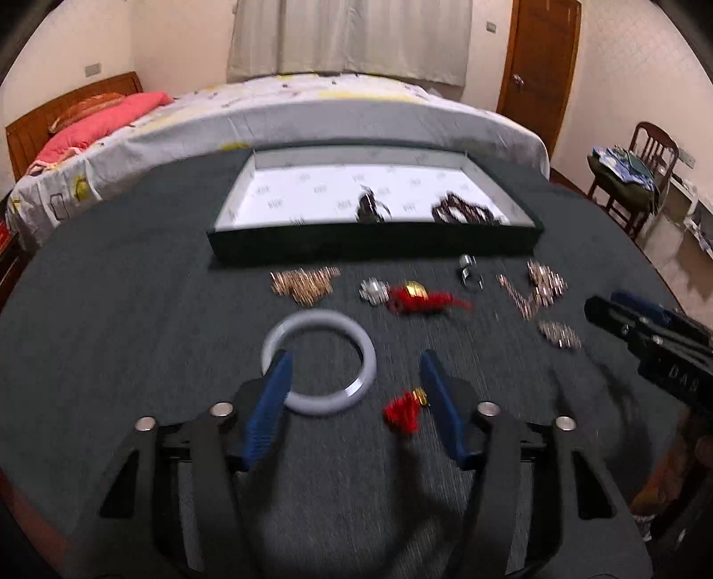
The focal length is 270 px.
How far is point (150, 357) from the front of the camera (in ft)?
0.501

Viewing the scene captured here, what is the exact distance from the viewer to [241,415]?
0.233ft

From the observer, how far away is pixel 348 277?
0.218 metres

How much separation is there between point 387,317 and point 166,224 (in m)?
0.276

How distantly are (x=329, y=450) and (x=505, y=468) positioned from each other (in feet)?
0.343

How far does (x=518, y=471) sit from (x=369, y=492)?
0.316ft

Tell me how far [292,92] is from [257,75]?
122.2 cm

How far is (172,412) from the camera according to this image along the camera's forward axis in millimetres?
129

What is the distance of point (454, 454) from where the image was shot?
6.4cm

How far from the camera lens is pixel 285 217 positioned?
0.272m

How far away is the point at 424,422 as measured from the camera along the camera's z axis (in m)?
0.141

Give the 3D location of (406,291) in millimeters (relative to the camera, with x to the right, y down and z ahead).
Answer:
(37, 3, 200)

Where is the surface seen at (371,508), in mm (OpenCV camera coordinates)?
(8, 113, 107)

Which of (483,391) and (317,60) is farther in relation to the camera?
(317,60)

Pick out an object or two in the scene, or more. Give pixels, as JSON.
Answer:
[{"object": "dark bead string", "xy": [464, 212]}, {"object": "pale bangle", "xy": [366, 356]}]

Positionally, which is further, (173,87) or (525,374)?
(173,87)

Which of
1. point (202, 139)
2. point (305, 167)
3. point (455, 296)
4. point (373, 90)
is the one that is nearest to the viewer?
point (455, 296)

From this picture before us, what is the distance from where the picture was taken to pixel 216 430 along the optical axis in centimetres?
6.1
